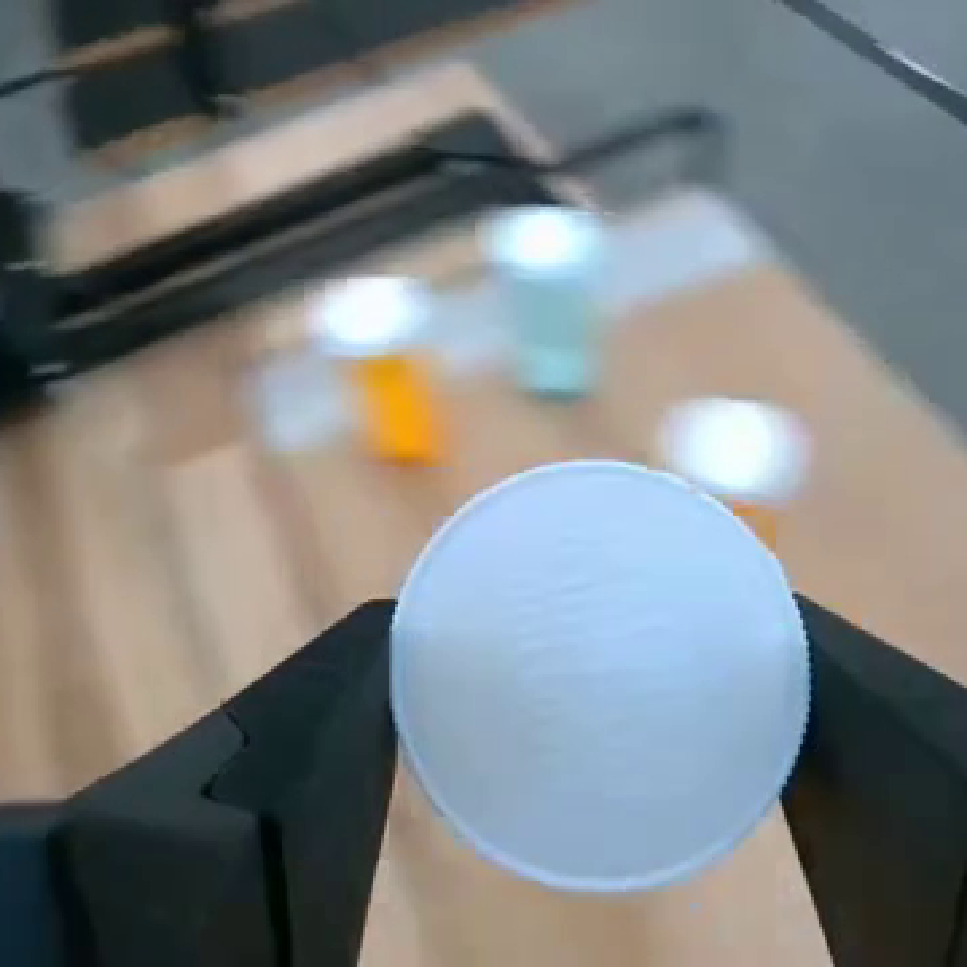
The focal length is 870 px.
Query: Verify: width of the white cap > 20 millimeters? Write 1 for yes and 0 for no.
Result: 1
